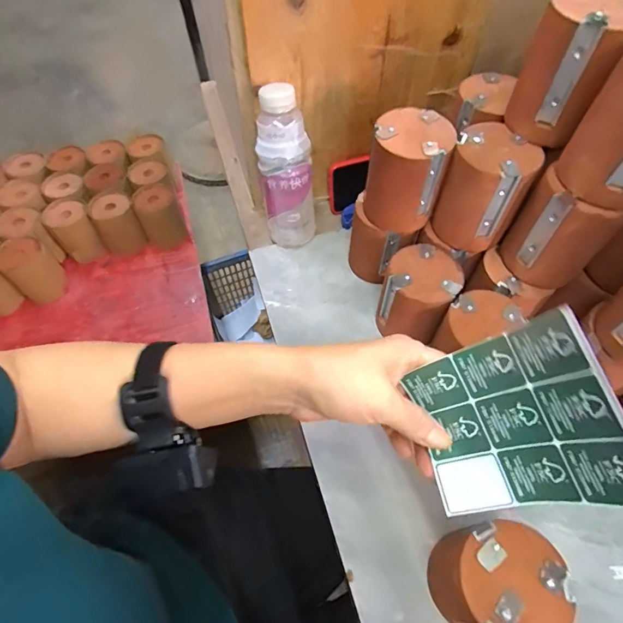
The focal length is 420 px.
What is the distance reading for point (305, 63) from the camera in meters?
0.464

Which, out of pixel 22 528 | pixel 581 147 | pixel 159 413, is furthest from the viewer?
pixel 581 147

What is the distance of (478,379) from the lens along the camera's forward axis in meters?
0.277

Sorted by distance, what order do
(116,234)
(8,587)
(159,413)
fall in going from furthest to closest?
(116,234) → (159,413) → (8,587)

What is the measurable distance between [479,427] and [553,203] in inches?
8.45

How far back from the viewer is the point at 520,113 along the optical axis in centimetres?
39.1

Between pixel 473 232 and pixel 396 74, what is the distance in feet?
0.742

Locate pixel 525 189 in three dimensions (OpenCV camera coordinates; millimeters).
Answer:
(197, -112, 385)

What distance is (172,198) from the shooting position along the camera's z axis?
86.3 cm

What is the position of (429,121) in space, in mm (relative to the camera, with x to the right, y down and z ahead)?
(114, -184, 407)

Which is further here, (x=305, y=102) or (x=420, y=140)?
(x=305, y=102)

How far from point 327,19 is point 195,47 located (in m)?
1.341

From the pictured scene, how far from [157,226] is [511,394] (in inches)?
31.58

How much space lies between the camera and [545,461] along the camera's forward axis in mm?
249

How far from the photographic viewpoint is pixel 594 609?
14.55 inches

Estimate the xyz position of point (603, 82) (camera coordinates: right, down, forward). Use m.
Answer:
(0.225, -0.177, 0.324)

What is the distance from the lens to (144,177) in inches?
35.30

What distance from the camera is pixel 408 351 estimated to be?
0.968ft

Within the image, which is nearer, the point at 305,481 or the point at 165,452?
the point at 165,452

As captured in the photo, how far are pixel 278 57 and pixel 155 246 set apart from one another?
56.4 cm

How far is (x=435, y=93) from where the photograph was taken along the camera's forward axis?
544 mm

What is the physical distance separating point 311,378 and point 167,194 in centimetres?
71.4
